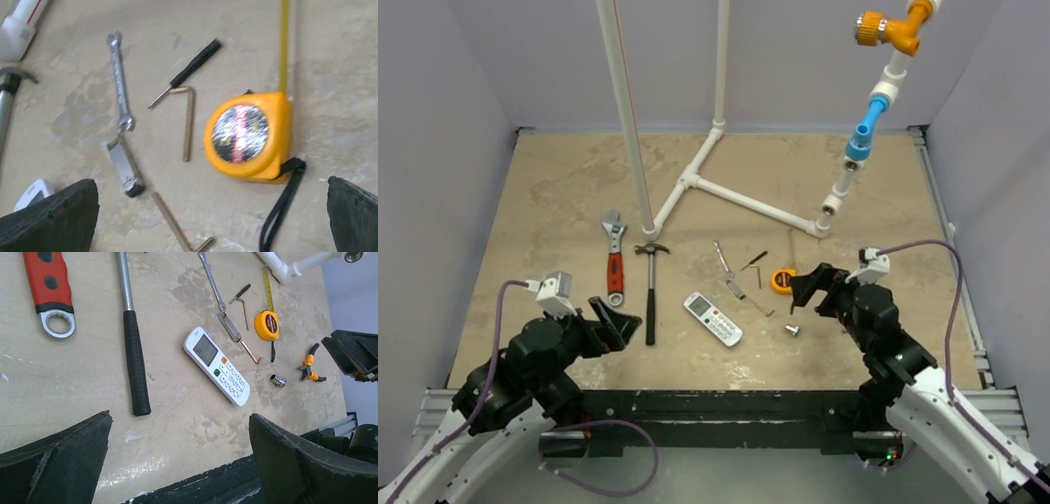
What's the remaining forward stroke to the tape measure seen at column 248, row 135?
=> 3.1 inches
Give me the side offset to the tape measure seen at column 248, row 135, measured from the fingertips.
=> right: 0.9 inches
